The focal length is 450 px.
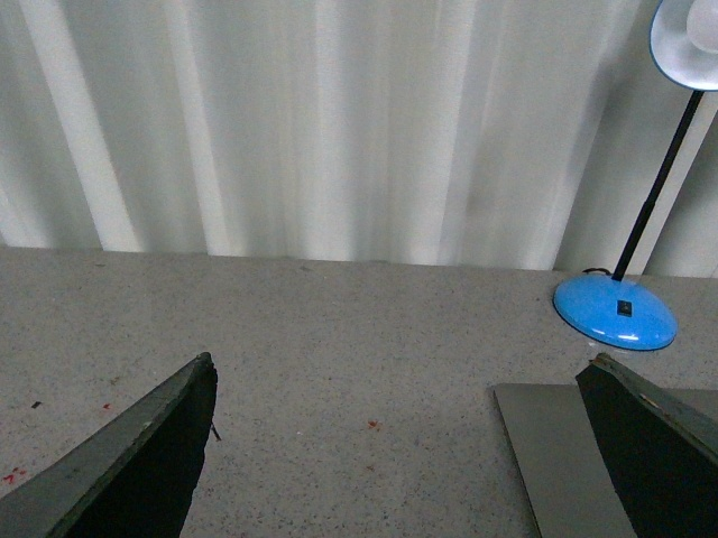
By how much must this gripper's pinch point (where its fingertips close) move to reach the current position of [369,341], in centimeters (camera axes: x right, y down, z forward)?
(0.2, 5.0, 39.0)

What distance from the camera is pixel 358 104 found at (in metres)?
0.528

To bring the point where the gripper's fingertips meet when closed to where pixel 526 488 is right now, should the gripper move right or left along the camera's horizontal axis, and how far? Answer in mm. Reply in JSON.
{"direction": "right", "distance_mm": 118}

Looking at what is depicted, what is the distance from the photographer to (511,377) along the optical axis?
17.90 inches

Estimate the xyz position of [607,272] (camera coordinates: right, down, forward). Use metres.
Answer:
(0.336, -0.004, 0.602)

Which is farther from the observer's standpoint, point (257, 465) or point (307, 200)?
point (307, 200)

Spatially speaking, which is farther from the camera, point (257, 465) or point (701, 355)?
point (701, 355)

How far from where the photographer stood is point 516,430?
0.385 meters

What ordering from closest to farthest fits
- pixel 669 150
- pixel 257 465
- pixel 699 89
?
pixel 257 465
pixel 699 89
pixel 669 150

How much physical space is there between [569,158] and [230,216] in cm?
44.4

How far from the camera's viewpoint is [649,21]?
465 mm

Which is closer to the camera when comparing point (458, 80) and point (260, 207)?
point (458, 80)

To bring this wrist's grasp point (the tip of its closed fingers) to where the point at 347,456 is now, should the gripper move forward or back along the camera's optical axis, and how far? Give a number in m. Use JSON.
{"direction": "forward", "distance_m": 0.264}

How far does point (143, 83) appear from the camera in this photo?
534 mm

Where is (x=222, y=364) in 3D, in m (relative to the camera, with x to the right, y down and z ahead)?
(-0.138, 0.090, 0.451)

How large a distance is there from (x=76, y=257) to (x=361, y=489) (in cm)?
51.4

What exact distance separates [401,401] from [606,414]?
34.1 cm

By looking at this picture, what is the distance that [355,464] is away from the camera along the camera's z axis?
0.360 m

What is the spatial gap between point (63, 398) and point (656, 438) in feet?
1.526

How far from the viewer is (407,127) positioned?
54.1 cm

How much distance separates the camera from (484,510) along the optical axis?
331 mm

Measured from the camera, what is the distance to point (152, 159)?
0.589 meters

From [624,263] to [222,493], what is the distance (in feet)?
1.693

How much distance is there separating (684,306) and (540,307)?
0.658 feet

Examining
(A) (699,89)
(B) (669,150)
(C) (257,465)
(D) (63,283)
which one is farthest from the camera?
(D) (63,283)

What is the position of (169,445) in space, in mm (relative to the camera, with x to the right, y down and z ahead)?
(-33, 29, 77)

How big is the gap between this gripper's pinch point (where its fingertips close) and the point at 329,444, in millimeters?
301
